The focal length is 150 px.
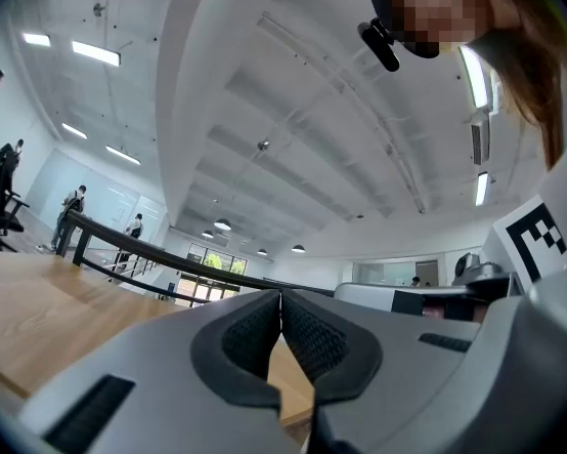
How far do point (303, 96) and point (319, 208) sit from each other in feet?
13.17

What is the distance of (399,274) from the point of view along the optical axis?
563.7 cm

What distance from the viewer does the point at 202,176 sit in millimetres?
4687

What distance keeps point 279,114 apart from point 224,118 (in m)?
1.25

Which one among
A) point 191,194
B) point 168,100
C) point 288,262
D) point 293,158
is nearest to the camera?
point 168,100

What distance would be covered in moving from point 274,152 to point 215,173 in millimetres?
2220

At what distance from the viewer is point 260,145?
89.10 inches

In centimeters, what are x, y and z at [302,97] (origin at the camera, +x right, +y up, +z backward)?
(32.8, 217.3, -211.3)

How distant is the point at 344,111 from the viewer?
7.160ft

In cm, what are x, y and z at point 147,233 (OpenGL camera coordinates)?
(-466.2, -28.8, -433.9)

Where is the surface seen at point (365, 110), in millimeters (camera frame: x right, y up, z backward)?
(1283, 1777, -1847)

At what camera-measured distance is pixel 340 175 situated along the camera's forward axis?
359.3 cm

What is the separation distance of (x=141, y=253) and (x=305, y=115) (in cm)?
307.9

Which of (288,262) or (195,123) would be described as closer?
(195,123)

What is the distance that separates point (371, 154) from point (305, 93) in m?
1.90

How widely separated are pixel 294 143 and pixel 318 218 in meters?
3.82

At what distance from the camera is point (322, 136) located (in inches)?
111.35

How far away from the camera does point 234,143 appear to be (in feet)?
11.18

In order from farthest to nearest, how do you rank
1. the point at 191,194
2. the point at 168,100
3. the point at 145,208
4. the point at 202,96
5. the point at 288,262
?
the point at 288,262
the point at 191,194
the point at 145,208
the point at 202,96
the point at 168,100

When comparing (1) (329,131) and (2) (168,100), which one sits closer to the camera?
(2) (168,100)

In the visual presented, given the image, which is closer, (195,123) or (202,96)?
(202,96)

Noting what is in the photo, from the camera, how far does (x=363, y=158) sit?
10.167 ft

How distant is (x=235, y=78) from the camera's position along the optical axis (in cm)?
188.4
